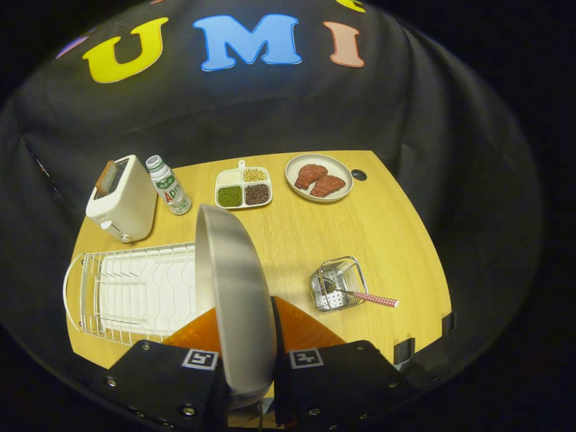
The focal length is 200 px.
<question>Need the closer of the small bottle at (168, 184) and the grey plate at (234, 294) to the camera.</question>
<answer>grey plate</answer>
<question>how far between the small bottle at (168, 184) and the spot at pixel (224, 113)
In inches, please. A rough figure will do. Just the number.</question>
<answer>15</answer>
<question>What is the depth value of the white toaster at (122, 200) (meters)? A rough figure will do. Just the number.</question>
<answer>0.31</answer>
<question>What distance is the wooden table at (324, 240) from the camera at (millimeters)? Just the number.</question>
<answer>463</answer>
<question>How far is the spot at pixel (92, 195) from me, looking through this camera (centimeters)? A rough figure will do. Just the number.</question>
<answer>29</answer>
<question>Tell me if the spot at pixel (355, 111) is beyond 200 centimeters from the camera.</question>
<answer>no</answer>
